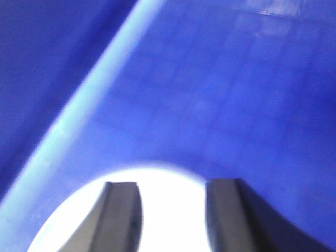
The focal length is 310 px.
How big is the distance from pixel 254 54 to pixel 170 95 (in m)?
0.106

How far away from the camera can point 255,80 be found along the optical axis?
13.08 inches

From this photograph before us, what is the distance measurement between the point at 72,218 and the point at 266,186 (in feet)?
0.598

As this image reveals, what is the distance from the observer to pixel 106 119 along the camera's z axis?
0.350 metres

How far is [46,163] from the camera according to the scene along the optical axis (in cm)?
33.8

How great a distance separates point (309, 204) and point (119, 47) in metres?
0.281

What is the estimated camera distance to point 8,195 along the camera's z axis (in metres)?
0.327

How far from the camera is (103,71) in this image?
382mm

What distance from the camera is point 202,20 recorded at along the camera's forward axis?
0.390 metres

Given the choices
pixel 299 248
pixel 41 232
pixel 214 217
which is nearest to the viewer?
pixel 299 248

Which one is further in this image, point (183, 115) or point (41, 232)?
point (183, 115)

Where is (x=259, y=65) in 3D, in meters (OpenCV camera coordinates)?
(0.101, -0.067, 0.340)

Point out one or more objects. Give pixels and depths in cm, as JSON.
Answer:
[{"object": "blue crate", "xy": [249, 102], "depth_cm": 32.1}]

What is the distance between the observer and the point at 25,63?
0.316m

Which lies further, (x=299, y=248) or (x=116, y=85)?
(x=116, y=85)

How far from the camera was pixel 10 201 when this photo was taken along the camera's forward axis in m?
0.324

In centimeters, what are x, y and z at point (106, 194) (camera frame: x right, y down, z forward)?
(-1.9, 2.1, 9.6)

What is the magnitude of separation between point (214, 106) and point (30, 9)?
207 mm
